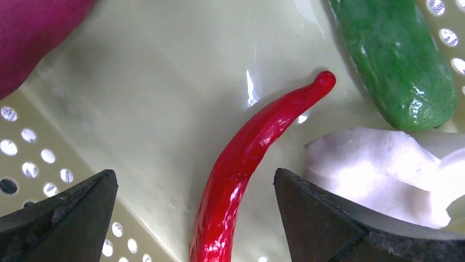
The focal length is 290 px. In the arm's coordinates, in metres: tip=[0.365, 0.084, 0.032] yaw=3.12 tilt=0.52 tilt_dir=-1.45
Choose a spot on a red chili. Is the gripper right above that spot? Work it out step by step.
Red chili: pixel (241, 156)
Going straight down, the gripper lands at: (199, 156)
Offset right in the image ~ 0.024 m
Offset up in the image ~ 0.011 m
Image right, in the arm's axes = (cos(yaw), sin(yaw)) = (cos(3.12), sin(3.12)) = (-1.000, 0.022)
Image up, in the arm's axes = (-sin(yaw), cos(yaw)) = (-0.022, -1.000)
Move = offset right * image right + offset up * image up = 0.024 * (-1.000, 0.022) + 0.011 * (-0.022, -1.000) = (-0.024, -0.010) m
Target = tip + move = (0.365, 0.084) + (-0.024, -0.010) = (0.341, 0.074) m
Distance to move = sqrt((-0.024)**2 + (-0.010)**2) = 0.026 m
Lined up (within 0.02 m)? 0.026 >= 0.02, so no
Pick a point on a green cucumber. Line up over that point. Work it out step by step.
Green cucumber: pixel (402, 67)
Going straight down, the gripper lands at: (199, 156)
Offset right in the image ~ 0.090 m
Offset up in the image ~ 0.056 m
Image right, in the arm's axes = (cos(yaw), sin(yaw)) = (cos(3.12), sin(3.12)) = (-1.000, 0.022)
Image up, in the arm's axes = (-sin(yaw), cos(yaw)) = (-0.022, -1.000)
Move = offset right * image right + offset up * image up = 0.090 * (-1.000, 0.022) + 0.056 * (-0.022, -1.000) = (-0.091, -0.054) m
Target = tip + move = (0.365, 0.084) + (-0.091, -0.054) = (0.274, 0.030) m
Distance to move = sqrt((-0.091)**2 + (-0.054)**2) = 0.106 m
Lined up already (within 0.02 m)? 0.106 >= 0.02, so no
